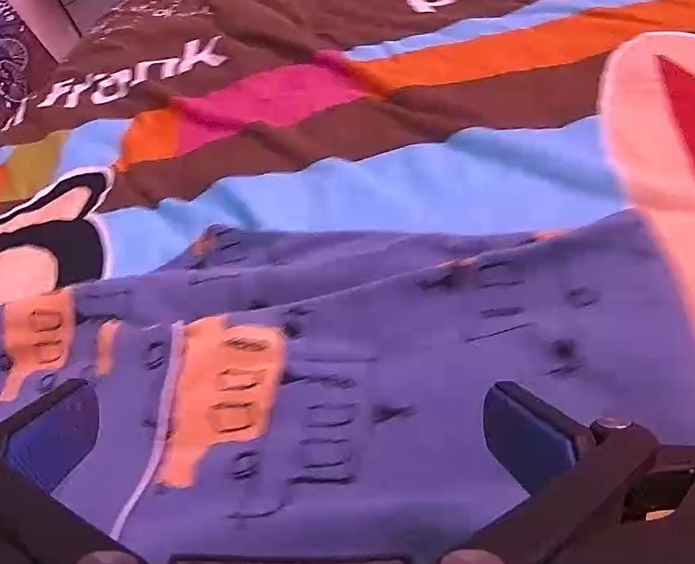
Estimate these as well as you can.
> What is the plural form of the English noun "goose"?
Geese
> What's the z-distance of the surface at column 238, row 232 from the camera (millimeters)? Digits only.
293
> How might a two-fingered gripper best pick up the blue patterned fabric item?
It should pinch a raised fold or an edge of the fabric and lift it gently.
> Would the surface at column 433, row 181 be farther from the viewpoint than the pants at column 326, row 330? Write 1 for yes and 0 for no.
1
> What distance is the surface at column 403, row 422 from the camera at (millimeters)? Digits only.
203
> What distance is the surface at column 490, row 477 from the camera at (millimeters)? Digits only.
173
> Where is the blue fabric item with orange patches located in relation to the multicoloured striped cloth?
On top of the striped cloth
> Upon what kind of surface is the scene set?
The scene is set on a soft, colourful cloth with stripes, lettering and cartoon-like shapes.
